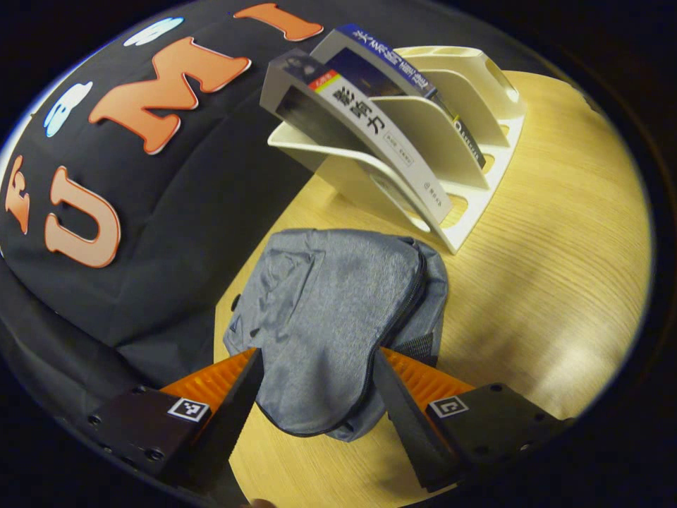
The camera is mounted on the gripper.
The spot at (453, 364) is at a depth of 15.1 centimeters.
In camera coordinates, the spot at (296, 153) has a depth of 25.1 centimeters.
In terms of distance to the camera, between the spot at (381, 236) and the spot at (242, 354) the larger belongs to the spot at (381, 236).
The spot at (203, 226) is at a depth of 54.1 centimeters.
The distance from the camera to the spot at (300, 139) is 30.5 centimeters.
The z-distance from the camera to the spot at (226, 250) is 61.9 centimeters.
